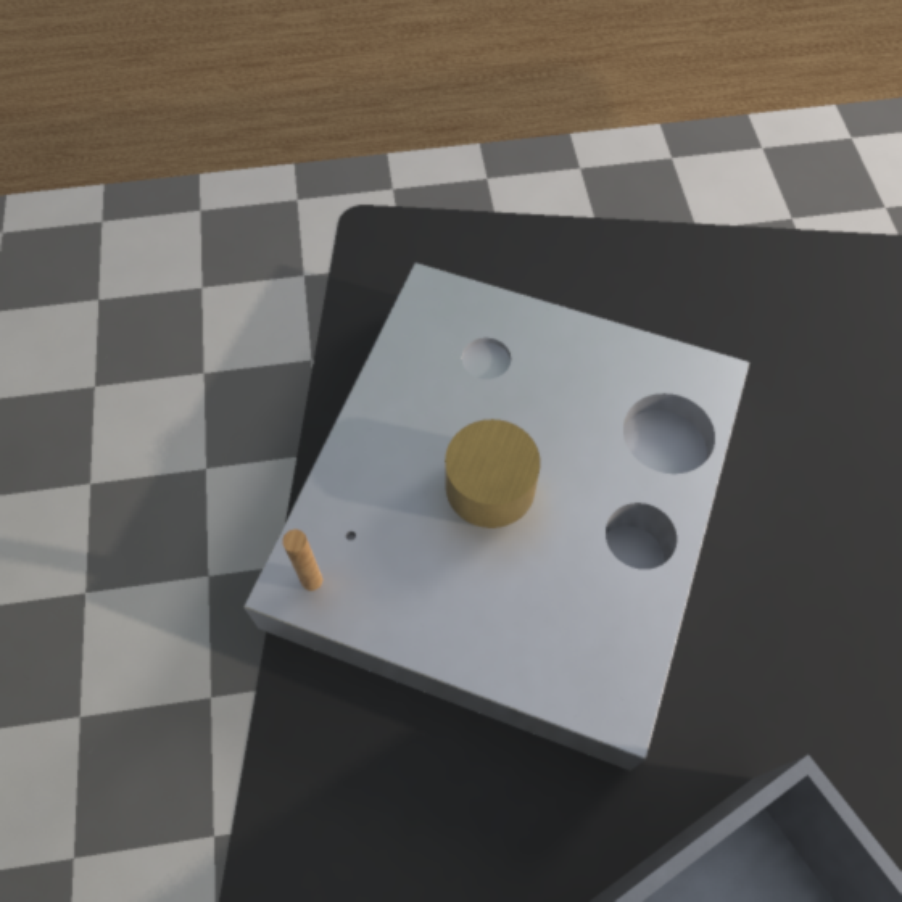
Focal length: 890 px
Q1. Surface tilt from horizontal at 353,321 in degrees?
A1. 0

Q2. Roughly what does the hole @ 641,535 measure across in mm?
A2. 30

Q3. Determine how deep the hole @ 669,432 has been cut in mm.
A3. 15

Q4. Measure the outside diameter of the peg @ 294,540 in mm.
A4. 9

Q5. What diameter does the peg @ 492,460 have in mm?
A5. 39

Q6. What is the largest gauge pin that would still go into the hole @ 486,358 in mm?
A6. 23

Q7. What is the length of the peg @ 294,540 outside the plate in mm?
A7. 44

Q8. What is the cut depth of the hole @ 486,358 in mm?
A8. 4

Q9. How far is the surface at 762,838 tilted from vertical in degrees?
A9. 90

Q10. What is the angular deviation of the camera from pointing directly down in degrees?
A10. 27

